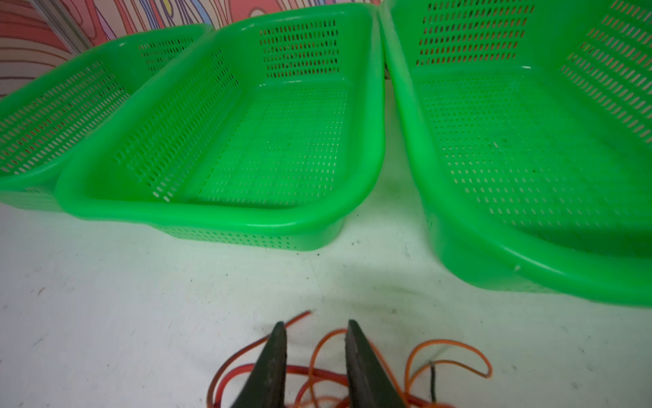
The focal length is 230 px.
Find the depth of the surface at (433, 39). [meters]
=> Around 0.324m
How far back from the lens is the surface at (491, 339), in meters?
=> Around 0.157m
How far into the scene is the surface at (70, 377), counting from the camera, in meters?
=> Around 0.188m
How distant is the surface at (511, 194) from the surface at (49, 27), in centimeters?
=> Around 86.6cm
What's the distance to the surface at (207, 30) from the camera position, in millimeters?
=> Around 393mm
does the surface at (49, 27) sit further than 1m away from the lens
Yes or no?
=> No
